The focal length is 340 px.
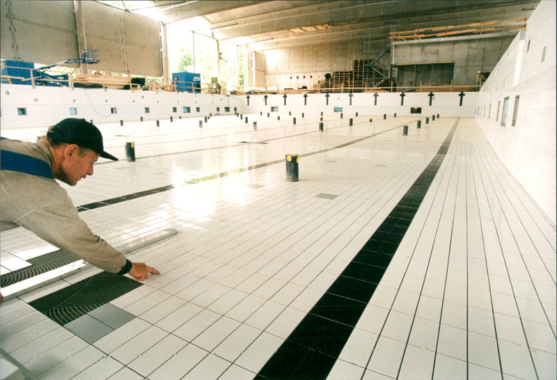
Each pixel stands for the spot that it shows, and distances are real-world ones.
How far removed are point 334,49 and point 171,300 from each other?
4145 cm

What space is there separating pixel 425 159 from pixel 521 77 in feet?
8.84

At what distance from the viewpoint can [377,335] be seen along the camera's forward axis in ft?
7.08

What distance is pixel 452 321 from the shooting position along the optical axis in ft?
7.52

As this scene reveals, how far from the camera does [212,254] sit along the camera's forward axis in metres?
3.29

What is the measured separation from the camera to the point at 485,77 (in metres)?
27.5

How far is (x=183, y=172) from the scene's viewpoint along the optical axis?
23.3ft

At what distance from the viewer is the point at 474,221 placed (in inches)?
165

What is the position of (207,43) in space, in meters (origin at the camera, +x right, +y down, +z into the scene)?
(-9.62, -19.75, 46.38)

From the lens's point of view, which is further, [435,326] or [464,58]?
[464,58]

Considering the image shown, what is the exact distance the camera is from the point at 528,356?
1970 mm

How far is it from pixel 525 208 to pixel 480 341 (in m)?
3.48

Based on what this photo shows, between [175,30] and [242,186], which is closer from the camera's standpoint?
[242,186]

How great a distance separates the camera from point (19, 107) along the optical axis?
55.2 ft

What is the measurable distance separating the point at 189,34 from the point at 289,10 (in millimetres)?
9774

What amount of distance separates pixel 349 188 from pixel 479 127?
52.1 ft

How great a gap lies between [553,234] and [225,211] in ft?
12.8

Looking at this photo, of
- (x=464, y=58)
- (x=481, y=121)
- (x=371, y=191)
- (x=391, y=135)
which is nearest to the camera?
(x=371, y=191)

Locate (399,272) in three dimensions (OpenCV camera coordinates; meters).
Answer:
(1.05, 0.71, 2.97)

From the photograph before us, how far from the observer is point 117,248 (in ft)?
11.0

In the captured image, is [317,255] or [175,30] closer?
[317,255]

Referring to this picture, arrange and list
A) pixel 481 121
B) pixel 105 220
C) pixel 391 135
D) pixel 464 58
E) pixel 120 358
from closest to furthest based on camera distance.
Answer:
pixel 120 358 < pixel 105 220 < pixel 391 135 < pixel 481 121 < pixel 464 58

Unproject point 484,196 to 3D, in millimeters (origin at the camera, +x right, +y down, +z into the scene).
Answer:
(3189, 102, 5316)
